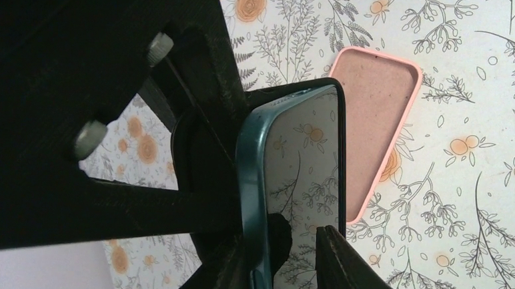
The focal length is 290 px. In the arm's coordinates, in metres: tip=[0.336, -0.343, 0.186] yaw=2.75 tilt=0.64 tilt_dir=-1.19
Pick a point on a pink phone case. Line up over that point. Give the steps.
Pink phone case: at (379, 78)
Where the gripper would land: (283, 241)
Offset right in the image ~ 0.002 m
Offset up in the image ~ 0.085 m
Image right, in the arm's axes = (cos(yaw), sin(yaw)) = (cos(2.75), sin(2.75)) = (-0.924, 0.382)
Image up, in the arm's axes = (-sin(yaw), cos(yaw)) = (-0.382, -0.924)
Move = offset right * image right + offset up * image up = 0.002 * (-0.924, 0.382) + 0.085 * (-0.382, -0.924) = (-0.034, -0.078) m
Goal = tip + move = (0.336, -0.343) + (-0.034, -0.078) = (0.302, -0.421) m
Distance to move = sqrt((-0.034)**2 + (-0.078)**2) = 0.085 m
Lined up to begin with (within 0.02 m)? 0.085 >= 0.02, so no
